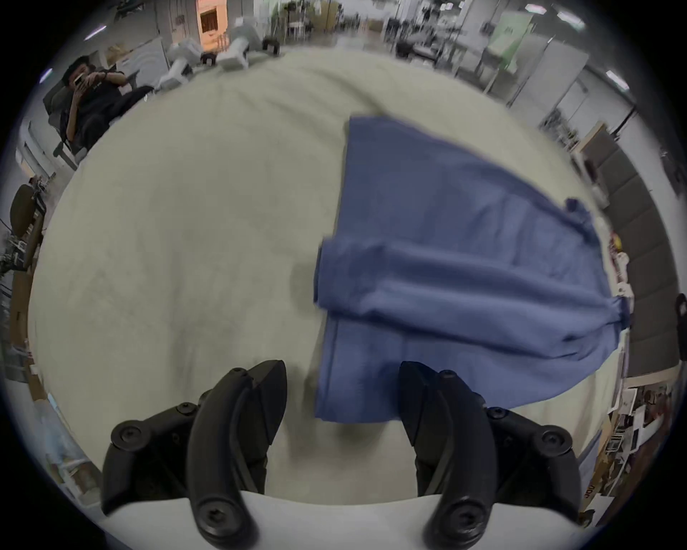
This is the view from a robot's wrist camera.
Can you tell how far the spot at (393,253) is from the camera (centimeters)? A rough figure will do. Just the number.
14
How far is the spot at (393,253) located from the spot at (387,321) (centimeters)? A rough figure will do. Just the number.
5
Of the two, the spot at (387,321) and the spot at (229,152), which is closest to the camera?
spot at (387,321)
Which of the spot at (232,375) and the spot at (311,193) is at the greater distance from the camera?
spot at (311,193)
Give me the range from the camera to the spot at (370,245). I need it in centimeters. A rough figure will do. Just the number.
14
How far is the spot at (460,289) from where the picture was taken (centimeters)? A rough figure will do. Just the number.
14
